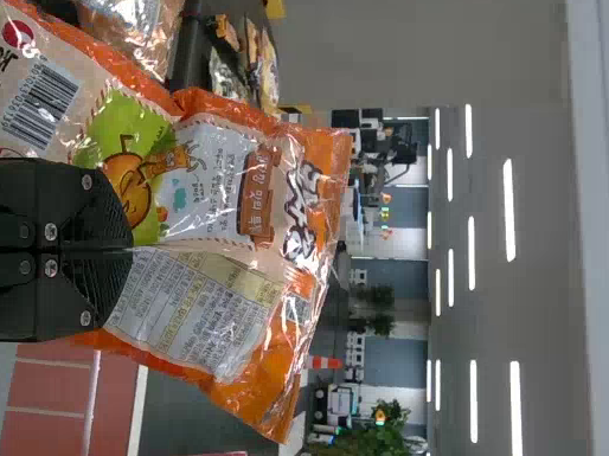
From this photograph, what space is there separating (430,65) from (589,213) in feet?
6.346

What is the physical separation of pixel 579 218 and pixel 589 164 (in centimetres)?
2.9

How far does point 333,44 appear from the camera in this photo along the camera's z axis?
1.992 meters

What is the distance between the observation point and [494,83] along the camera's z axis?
79.06 inches

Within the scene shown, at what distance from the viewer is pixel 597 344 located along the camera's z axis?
21.3cm

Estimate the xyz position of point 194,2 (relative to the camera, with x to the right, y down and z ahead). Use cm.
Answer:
(-25.2, -51.9, 108.1)

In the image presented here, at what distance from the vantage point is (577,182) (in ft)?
0.769

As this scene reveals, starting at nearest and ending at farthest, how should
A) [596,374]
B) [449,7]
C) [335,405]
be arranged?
[596,374] < [449,7] < [335,405]

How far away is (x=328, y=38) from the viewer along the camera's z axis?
197.6 cm

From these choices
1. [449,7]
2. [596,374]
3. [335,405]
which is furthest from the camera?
[335,405]

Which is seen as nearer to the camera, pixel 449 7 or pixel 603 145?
pixel 603 145

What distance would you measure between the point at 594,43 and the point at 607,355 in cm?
16.0

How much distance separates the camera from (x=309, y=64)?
2074mm

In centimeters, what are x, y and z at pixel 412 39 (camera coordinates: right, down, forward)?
(43.7, -76.4, 193.1)

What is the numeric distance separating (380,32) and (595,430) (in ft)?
6.389

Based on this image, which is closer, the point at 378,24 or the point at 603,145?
the point at 603,145

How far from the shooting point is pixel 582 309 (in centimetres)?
22.0

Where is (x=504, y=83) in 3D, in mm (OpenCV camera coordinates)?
(834, -606, 2000)

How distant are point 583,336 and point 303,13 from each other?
1934mm

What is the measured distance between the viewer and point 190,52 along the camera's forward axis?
105.4 centimetres

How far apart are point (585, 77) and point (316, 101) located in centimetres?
204.8

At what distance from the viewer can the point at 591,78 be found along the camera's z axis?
0.807ft

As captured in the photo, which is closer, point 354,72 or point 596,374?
point 596,374
